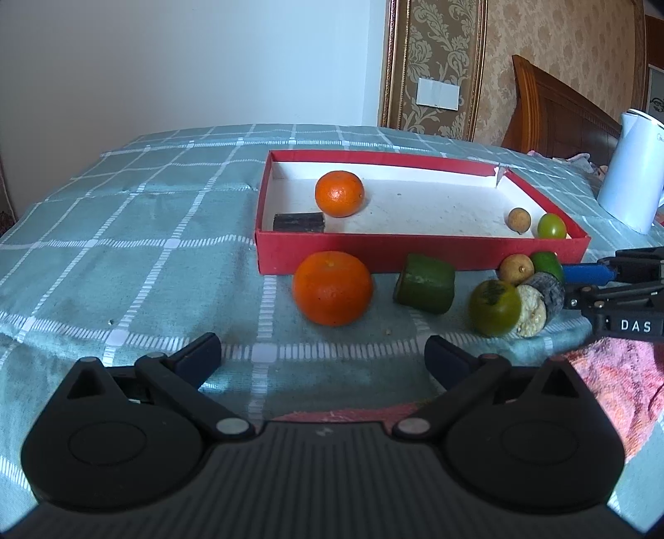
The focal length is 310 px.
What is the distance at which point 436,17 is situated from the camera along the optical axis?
2.193 feet

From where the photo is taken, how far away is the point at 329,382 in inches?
5.52

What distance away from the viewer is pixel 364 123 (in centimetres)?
88.4

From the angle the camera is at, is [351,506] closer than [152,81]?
Yes

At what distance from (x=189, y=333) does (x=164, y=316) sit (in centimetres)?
2.3

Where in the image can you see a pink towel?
[614,386]

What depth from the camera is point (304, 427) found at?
0.198 ft

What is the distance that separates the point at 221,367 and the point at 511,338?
0.168 meters

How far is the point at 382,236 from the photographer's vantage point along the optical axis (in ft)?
0.615

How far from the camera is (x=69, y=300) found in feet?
0.538

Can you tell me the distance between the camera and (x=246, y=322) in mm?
169

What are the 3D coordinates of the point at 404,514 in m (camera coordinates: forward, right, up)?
(0.036, 0.013, -0.041)

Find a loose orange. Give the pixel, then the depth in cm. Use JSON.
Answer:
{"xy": [332, 288], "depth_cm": 15.6}

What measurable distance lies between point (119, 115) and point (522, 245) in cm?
93.0

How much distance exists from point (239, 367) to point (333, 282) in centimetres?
6.4

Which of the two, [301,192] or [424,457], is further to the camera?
[301,192]

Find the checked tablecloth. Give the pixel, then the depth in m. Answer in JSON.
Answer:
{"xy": [125, 232], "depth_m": 0.241}

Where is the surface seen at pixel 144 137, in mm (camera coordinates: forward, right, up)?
(564, -398, 277)

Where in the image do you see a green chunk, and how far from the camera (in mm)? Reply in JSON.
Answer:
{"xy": [423, 282], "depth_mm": 170}

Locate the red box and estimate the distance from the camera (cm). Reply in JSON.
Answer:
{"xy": [415, 246], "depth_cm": 19.5}

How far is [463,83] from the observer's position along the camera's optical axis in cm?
82.6

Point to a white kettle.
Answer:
(635,169)

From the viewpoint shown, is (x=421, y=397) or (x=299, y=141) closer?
(x=421, y=397)
